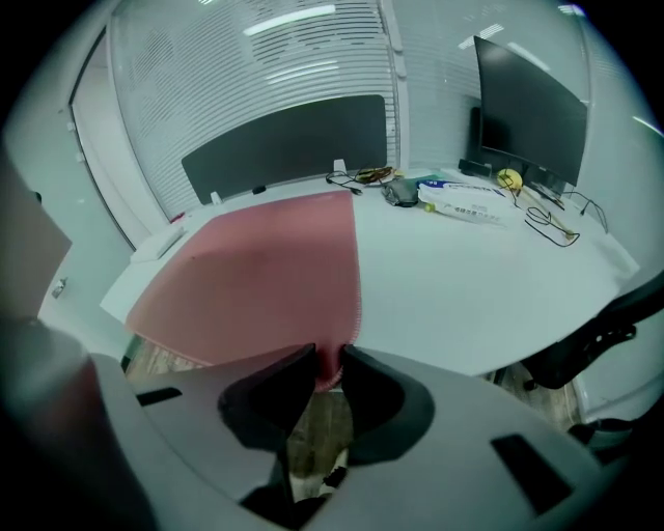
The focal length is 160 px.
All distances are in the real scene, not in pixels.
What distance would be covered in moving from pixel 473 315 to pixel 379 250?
12.4 centimetres

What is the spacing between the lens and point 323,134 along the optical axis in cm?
40.1

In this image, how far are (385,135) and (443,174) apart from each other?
0.219m

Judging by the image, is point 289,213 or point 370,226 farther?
point 289,213

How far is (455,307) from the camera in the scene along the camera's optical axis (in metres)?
0.118

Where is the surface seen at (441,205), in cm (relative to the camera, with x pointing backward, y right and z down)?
(-21.0, 17.5, -9.8)

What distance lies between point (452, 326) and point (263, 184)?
2.168 ft

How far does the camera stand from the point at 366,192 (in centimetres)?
33.6

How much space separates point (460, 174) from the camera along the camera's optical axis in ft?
1.069

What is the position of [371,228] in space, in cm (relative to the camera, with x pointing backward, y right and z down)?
(-22.6, 6.0, -5.8)

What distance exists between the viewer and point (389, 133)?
1.298ft

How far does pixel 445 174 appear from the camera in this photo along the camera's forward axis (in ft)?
1.086

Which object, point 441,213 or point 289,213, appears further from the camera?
point 289,213

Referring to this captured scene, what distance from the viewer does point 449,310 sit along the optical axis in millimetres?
117

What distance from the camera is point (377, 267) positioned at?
0.558 feet

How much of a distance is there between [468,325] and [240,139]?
2.354 ft

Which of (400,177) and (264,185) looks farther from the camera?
(264,185)

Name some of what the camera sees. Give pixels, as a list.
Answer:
- mat (259, 275)
